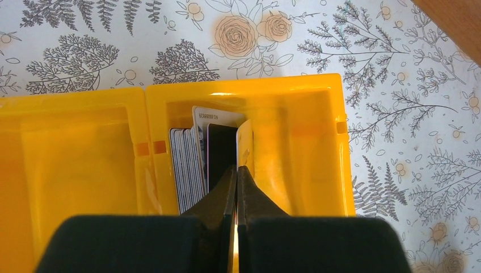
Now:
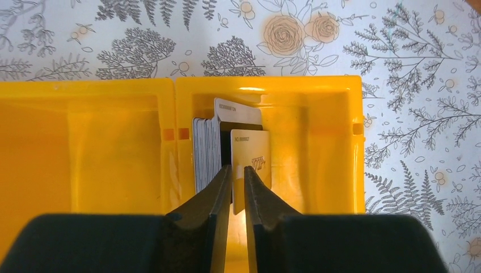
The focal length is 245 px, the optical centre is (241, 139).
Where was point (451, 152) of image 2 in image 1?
[408, 143]
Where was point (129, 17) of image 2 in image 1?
[62, 23]
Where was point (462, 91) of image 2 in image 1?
[413, 84]
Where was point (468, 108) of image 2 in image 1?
[419, 100]
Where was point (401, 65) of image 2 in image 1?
[355, 61]
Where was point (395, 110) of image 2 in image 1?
[353, 106]
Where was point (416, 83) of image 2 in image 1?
[371, 78]
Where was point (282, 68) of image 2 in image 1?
[237, 70]
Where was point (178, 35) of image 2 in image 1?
[121, 41]
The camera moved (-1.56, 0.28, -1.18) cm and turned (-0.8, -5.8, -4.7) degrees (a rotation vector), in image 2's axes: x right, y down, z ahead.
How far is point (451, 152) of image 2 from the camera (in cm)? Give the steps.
In image 1: (408, 143)
Lens distortion: small
Without the rotation = (408, 143) rotated by (0.8, 5.8, 4.7) degrees = (446, 156)
Disparity in x = 446 − 451 = -5 px, too small to triangulate
Depth ≈ 24.7 cm
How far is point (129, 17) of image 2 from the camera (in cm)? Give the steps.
In image 1: (62, 23)
Lens distortion: small
Without the rotation = (62, 23) rotated by (0.8, 5.8, 4.7) degrees = (106, 14)
Disparity in x = 106 − 129 = -23 px
Pixels from centre = 106 − 241 = -135 px
Depth = (focal length × move right − pixels from centre × move ahead) ÷ disparity = (245 × (-1.56) − (-135) × (-1.18)) ÷ (-23) = (-382.2 − 159.3) ÷ (-23) = -541.5 ÷ (-23) = 23.5 cm
